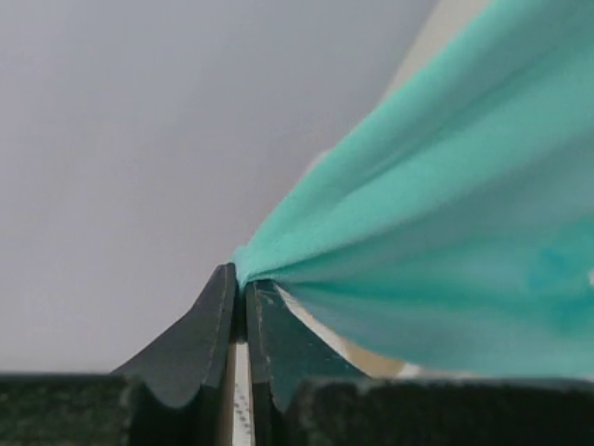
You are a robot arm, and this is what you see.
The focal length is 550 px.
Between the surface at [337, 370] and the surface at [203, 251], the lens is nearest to the surface at [337, 370].
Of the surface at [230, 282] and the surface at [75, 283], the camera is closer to the surface at [230, 282].
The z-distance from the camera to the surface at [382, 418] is 3.2 cm.
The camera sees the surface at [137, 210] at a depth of 62.4 cm.
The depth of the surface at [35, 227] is 56.7 cm.
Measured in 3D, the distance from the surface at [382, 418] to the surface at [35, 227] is 60.6 cm.
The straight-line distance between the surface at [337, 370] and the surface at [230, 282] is 5.1 cm.
